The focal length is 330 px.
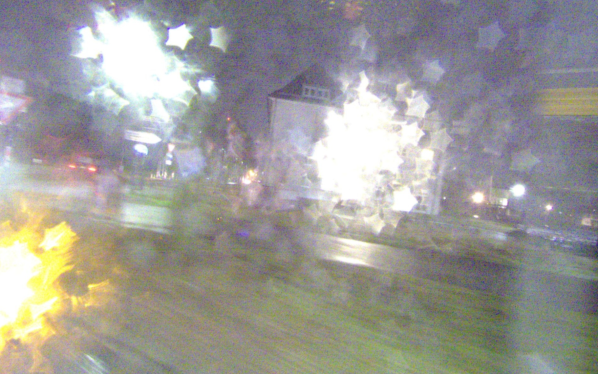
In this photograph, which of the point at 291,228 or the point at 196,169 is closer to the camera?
the point at 196,169

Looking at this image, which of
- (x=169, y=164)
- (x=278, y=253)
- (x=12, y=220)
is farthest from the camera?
(x=278, y=253)

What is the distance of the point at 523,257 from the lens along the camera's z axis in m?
10.3

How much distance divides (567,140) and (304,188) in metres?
40.1

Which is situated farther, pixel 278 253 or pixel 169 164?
pixel 278 253

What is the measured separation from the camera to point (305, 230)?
11382 mm

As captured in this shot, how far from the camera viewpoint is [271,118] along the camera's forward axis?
42.2m

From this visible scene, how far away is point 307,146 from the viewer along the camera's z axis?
140 feet

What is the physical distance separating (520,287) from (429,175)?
39.6 metres

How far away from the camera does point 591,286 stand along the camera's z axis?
740 centimetres

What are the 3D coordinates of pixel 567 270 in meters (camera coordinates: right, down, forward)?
(2.00, 0.60, 2.42)

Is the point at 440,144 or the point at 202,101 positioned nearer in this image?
the point at 202,101

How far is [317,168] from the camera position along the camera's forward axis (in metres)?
42.7

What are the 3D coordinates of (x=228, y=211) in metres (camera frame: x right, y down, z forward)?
(-2.85, 0.98, 13.69)

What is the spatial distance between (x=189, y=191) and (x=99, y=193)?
324 cm

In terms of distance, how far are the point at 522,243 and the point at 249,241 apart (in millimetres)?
14249

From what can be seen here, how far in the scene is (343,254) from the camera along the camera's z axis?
7800 mm

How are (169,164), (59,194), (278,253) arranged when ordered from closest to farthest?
(59,194)
(169,164)
(278,253)

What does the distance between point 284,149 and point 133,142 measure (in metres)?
25.7

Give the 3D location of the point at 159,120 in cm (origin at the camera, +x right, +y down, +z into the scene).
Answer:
(-729, -335, 1776)

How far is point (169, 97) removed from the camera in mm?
17719

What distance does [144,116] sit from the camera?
1776 cm

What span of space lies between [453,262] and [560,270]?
20.8 ft
